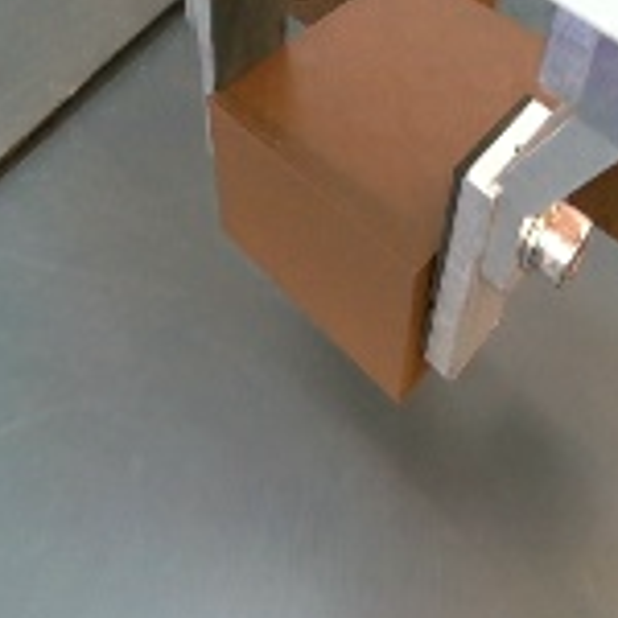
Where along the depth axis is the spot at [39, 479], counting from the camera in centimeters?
~21.4 cm.
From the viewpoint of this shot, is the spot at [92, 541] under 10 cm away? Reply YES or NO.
NO.
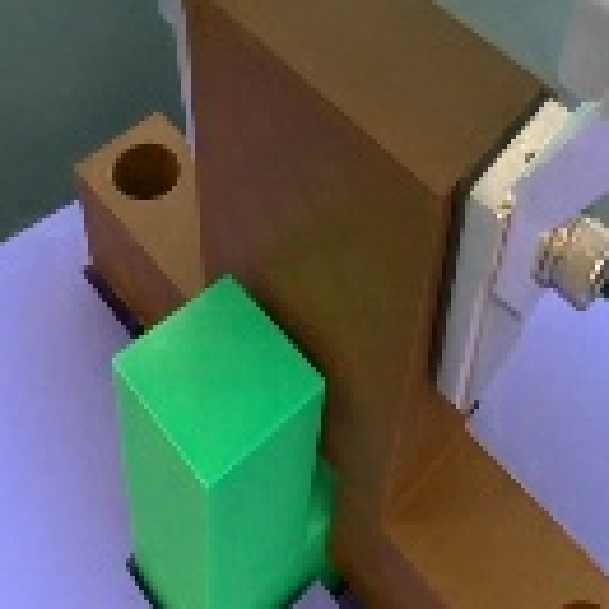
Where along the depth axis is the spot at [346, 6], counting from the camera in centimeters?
~12.9 cm.
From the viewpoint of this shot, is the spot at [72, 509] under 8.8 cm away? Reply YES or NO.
NO.
